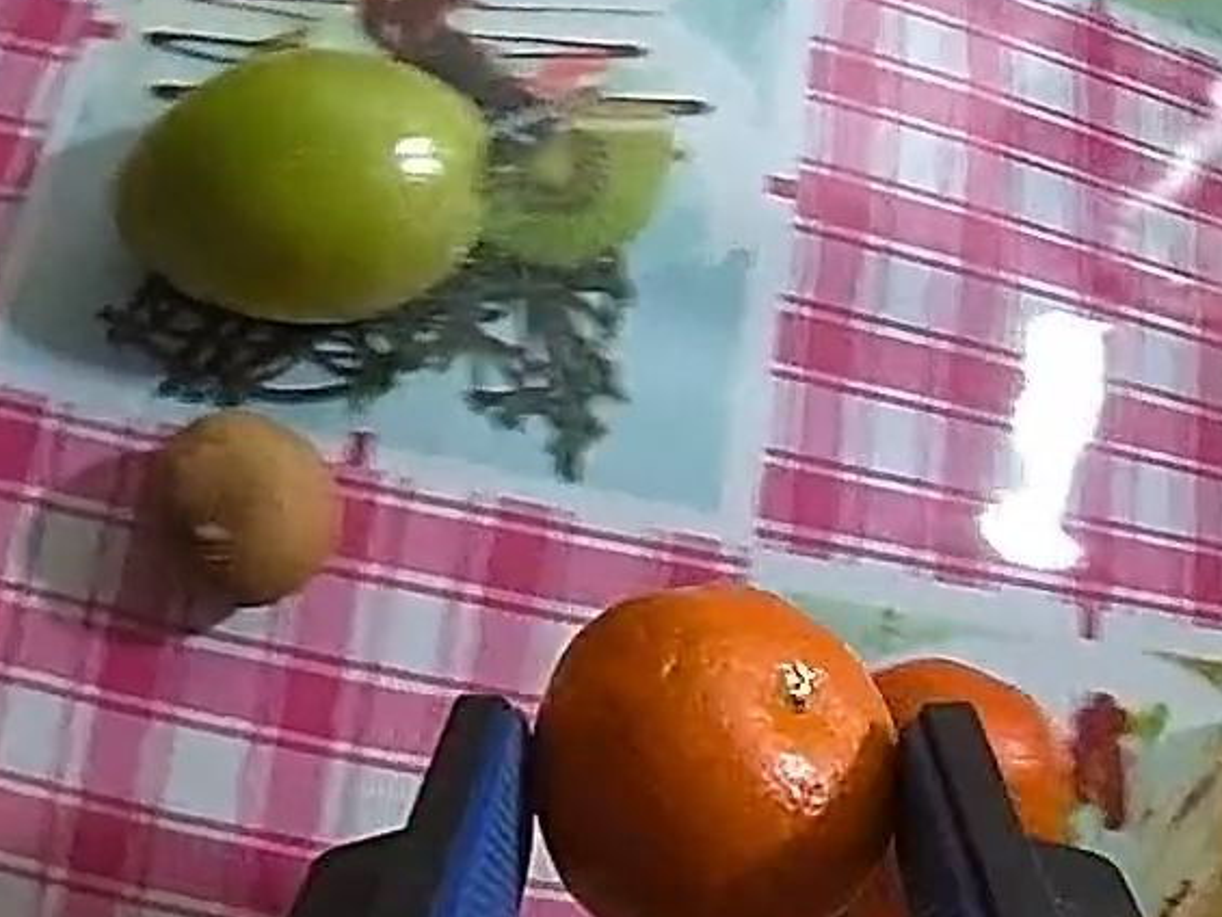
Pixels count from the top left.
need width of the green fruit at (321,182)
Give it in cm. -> 3.7
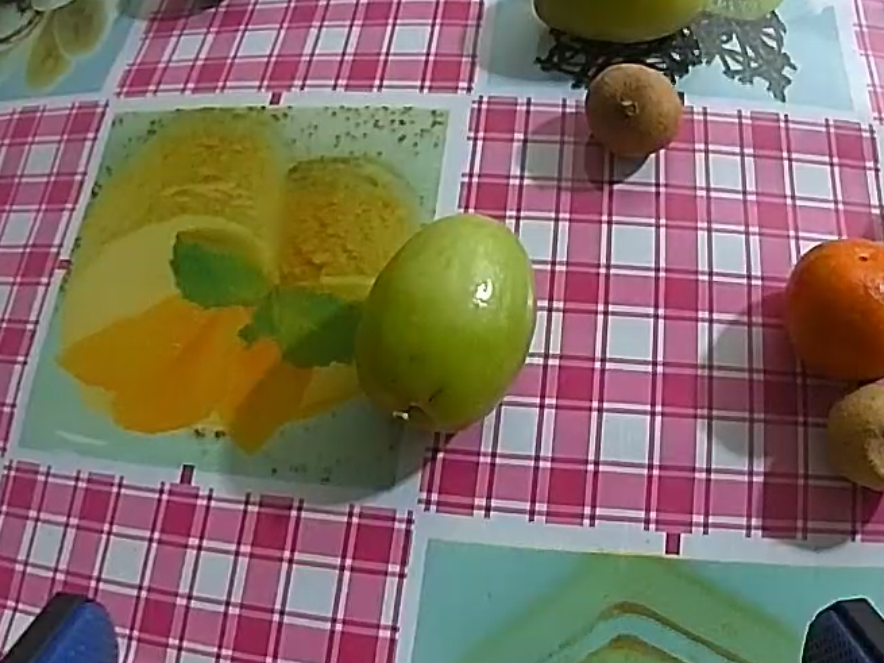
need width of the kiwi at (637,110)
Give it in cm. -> 2.5
